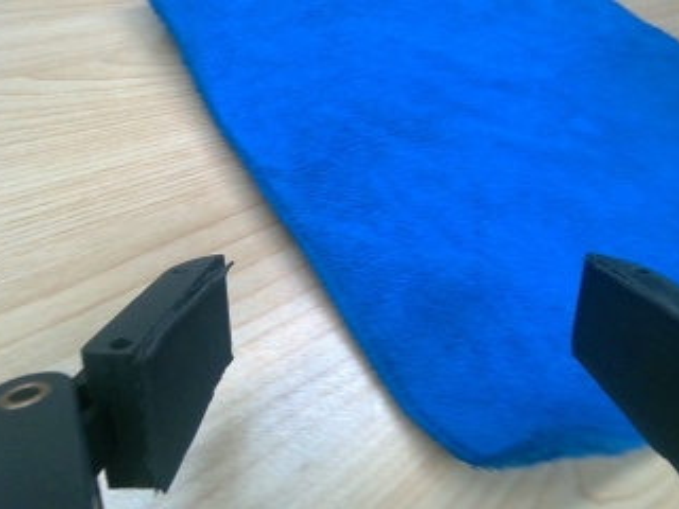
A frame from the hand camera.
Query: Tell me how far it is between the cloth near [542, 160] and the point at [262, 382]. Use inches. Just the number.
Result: 6.1
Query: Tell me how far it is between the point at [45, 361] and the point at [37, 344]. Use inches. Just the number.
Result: 0.2
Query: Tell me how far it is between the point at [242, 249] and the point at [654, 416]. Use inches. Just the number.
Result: 4.8
